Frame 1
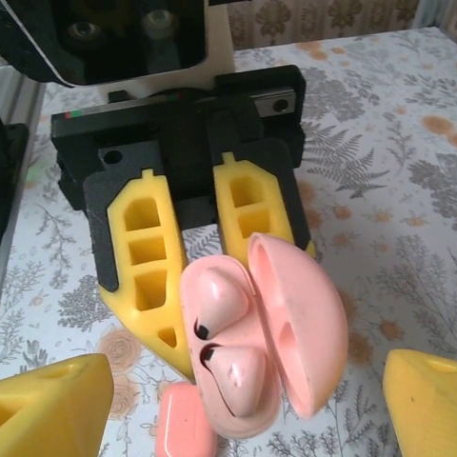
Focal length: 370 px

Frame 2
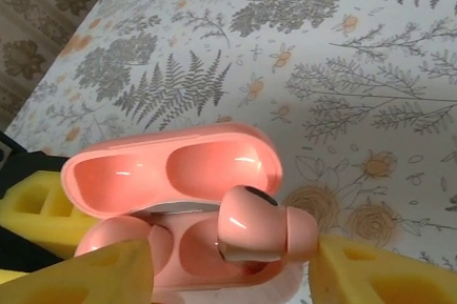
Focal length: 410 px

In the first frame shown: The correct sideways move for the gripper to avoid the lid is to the left.
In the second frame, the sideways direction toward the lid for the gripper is left.
